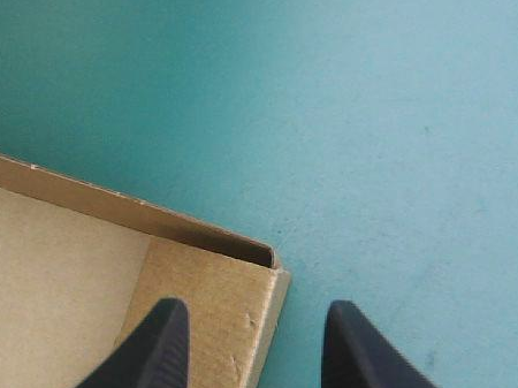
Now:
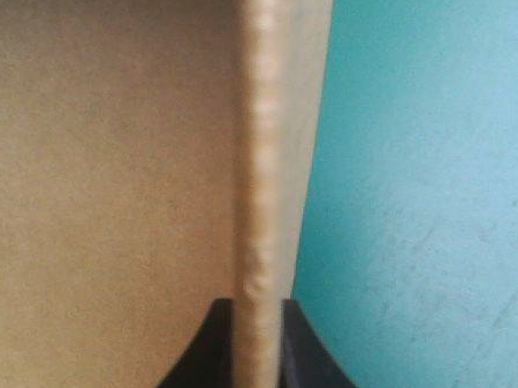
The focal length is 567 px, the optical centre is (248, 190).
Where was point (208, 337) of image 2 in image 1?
on the gripper
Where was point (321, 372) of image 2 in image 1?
on the gripper
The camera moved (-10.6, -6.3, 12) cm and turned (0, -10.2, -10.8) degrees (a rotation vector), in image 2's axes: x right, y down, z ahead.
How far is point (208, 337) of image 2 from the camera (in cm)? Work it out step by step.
In image 1: it moves with the camera, so can't triangulate
Estimated depth ≈ 9.9 cm
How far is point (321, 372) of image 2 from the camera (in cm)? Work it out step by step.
In image 1: it moves with the camera, so can't triangulate
Estimated depth ≈ 8.9 cm
